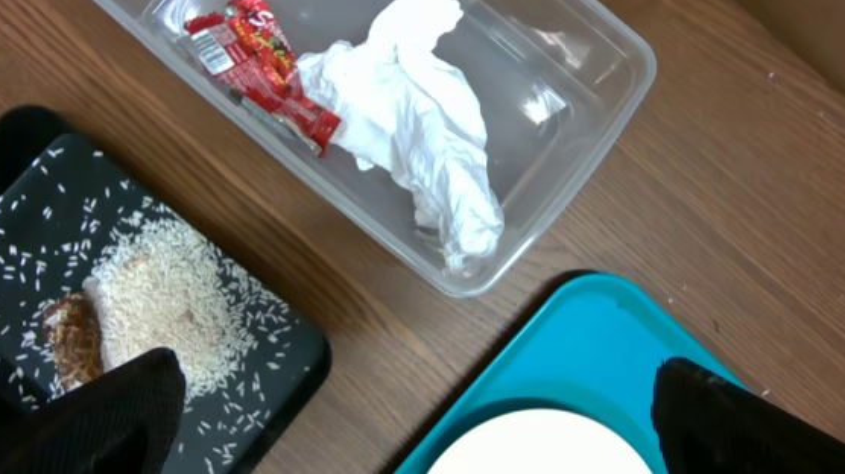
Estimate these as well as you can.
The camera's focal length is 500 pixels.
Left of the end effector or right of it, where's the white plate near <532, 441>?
Right.
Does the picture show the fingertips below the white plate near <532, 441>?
No.
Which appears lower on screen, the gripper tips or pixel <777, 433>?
Pixel <777, 433> is lower in the image.
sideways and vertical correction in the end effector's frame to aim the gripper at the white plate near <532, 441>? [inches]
Shift 3.2 in right and 9.5 in down.
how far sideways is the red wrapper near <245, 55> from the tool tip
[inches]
It's 4.9 in left.
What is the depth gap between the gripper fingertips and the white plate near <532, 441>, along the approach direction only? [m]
Looks like 0.175 m.
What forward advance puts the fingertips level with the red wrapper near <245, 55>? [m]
Looks like 0.287 m.
